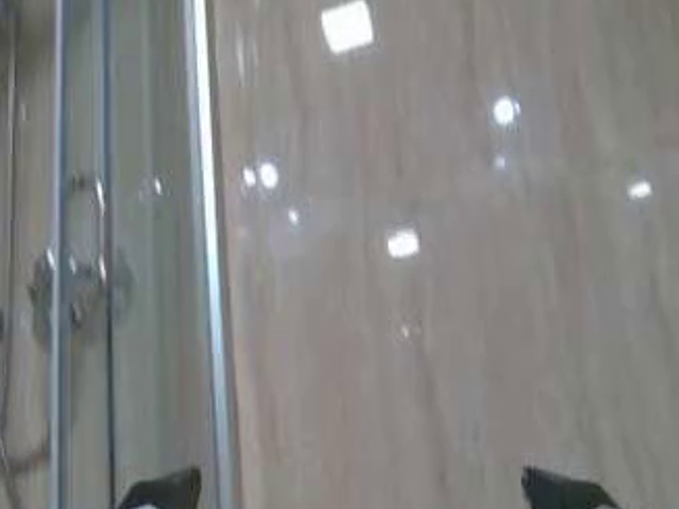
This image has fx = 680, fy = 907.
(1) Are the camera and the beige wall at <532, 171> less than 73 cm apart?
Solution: No
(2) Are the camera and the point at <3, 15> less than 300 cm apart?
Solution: Yes
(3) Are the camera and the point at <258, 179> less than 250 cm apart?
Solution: Yes
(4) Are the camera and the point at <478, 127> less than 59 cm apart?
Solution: No
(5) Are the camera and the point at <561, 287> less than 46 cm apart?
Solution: No
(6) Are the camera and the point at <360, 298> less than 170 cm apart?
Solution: Yes
